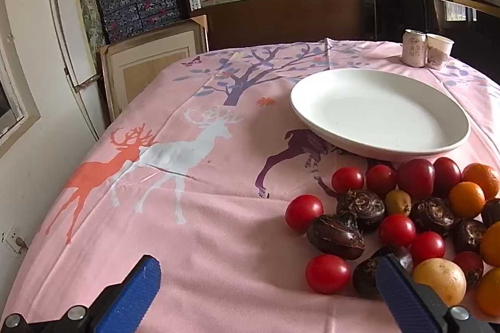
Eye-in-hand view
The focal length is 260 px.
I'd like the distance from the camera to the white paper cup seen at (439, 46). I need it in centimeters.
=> about 47.7 cm
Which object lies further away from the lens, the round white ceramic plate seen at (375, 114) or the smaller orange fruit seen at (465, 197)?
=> the round white ceramic plate
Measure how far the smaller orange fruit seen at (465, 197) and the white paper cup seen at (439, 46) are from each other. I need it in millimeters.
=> about 515 mm
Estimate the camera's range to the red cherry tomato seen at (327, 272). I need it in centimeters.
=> about 16.4 cm
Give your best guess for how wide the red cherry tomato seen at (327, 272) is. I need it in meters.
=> about 0.030 m
